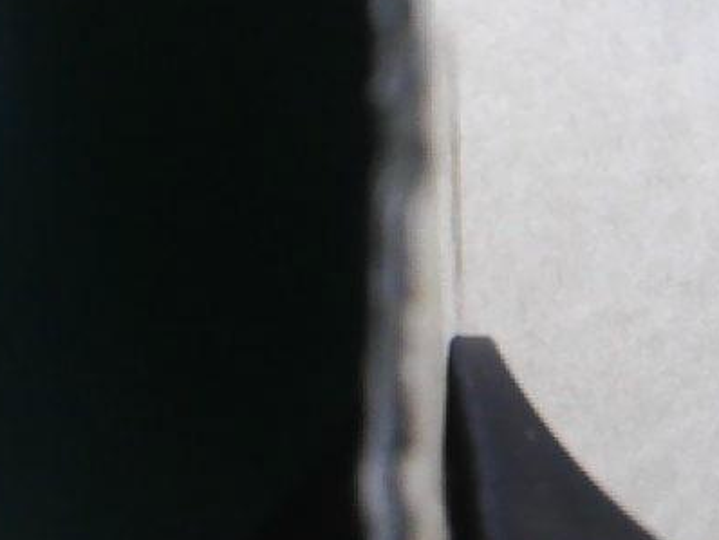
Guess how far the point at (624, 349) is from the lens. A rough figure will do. The camera is 17 centimeters from the point at (624, 349).
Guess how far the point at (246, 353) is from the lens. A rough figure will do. The camera is 14 centimeters from the point at (246, 353).
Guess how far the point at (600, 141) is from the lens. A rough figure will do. The camera is 15 centimeters from the point at (600, 141).
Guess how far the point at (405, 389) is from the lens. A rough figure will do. The camera is 10 centimeters from the point at (405, 389).
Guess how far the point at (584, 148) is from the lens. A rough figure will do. The camera is 15 centimeters from the point at (584, 148).
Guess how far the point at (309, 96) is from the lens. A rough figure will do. The camera is 13 centimeters from the point at (309, 96).
